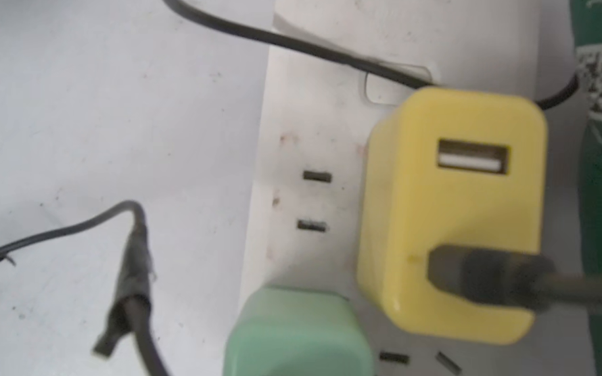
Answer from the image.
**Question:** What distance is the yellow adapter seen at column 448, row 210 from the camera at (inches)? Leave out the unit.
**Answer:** 3.2

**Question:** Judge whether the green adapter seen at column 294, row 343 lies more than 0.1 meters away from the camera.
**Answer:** no

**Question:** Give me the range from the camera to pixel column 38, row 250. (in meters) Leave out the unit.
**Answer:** 0.153

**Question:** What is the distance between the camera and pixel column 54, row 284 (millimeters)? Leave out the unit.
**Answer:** 152

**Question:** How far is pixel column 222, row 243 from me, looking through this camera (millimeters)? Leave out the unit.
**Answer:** 151

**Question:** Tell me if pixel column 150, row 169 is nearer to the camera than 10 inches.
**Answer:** yes

